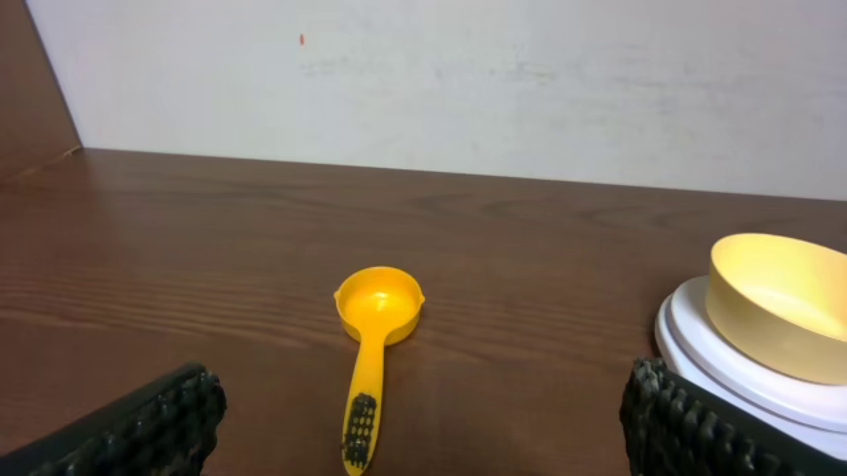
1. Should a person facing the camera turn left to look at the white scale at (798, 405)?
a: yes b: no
a
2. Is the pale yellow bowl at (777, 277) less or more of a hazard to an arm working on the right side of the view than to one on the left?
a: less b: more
b
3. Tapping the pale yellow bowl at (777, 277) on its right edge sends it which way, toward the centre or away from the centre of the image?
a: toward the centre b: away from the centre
a
